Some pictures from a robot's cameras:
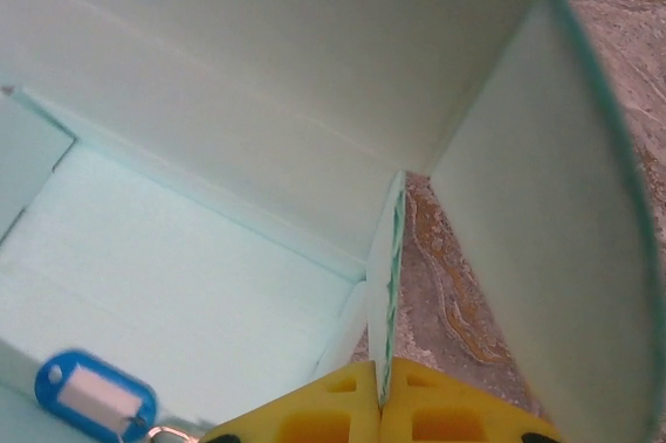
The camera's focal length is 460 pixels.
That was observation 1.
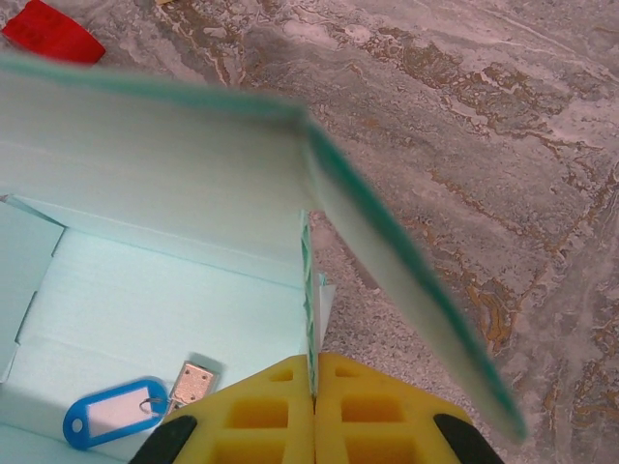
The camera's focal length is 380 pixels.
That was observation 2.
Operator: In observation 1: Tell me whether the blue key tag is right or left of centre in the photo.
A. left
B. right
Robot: A. left
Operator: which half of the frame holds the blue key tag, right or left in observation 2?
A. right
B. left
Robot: B. left
